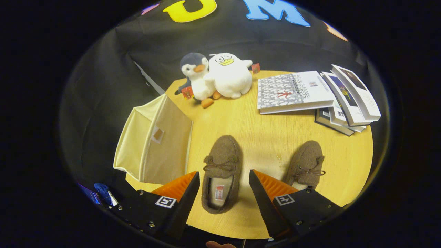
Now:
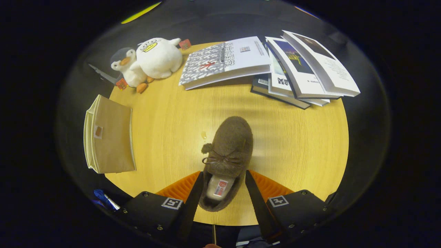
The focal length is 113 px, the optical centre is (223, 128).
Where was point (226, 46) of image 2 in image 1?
[295, 78]
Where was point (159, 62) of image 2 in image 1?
[236, 80]
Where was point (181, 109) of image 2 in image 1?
[257, 131]
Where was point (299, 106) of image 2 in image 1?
[346, 134]
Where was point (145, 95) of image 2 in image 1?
[210, 111]
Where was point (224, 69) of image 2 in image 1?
[302, 100]
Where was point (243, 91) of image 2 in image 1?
[309, 121]
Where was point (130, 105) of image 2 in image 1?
[191, 118]
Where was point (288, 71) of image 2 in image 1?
[343, 105]
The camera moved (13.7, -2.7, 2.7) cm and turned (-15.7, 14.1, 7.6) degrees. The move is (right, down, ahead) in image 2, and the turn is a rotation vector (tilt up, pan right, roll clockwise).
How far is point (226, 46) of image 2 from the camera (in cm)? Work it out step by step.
Match in image 1: (295, 78)
Lens distortion: too large to triangulate
Depth ≈ 25.6 cm
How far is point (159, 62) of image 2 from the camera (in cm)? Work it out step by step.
Match in image 1: (236, 80)
Lens distortion: too large to triangulate
Depth ≈ 25.2 cm
